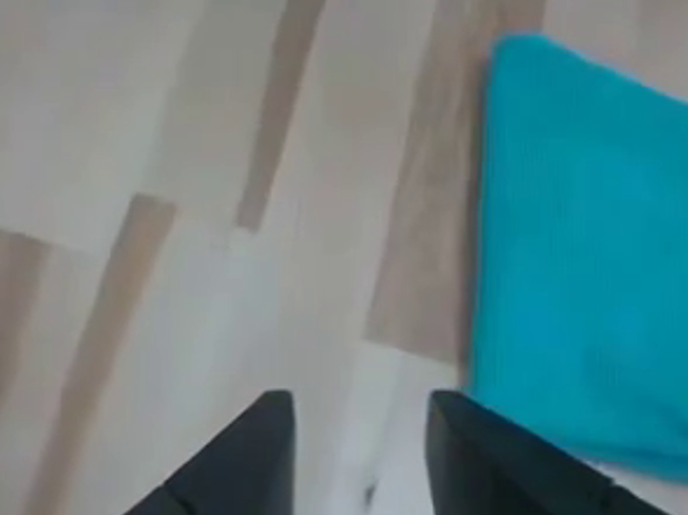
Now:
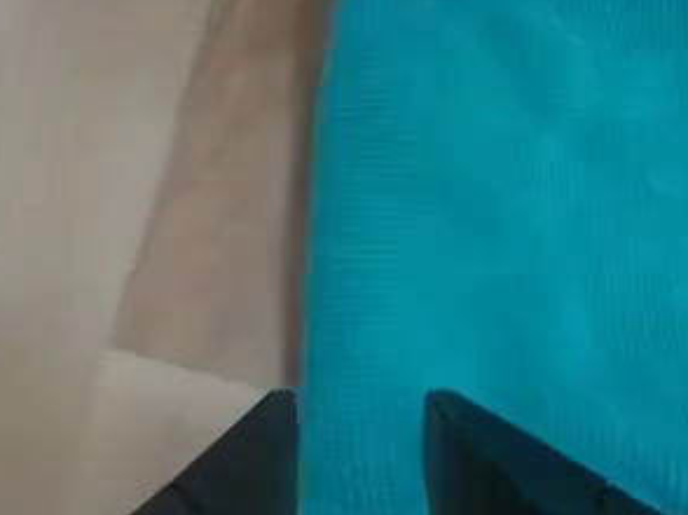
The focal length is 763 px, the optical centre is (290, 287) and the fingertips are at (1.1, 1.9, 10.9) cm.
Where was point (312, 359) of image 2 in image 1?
[477, 348]
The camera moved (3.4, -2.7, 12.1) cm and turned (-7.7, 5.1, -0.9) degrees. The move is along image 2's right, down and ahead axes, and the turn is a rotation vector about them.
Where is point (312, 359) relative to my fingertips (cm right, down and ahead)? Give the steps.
In image 1: (477, 348)
Lens distortion: small
With the camera's turn undone = (477, 348) rotated by (7.7, -5.1, 0.9) degrees = (406, 247)
Disparity in y = 247 - 359 = -112 px
Pixels from centre = 247 - 287 = -40 px
Depth = (focal length × move down - pixels from centre × move ahead) / disparity = (763 × (-2.7) - (-40) × 12.1) / (-112) = (-2060.1 - (-484)) / (-112) = -1576.1 / (-112) = 14.1 cm
Right of the camera = (x - centre x) × depth / focal length = (312 - 290) × 14.1 / 763 = 0.4 cm
Down from the camera = (y - centre y) × depth / focal length = (359 - 287) × 14.1 / 763 = 1.3 cm
From the fingertips = (right, down, depth) - fingertips = (0.4, 1.3, 14.1) - (1.1, 1.9, 10.9) = (-0.7, -0.6, 3.2) cm
Would closing now pinch that exact spot? no
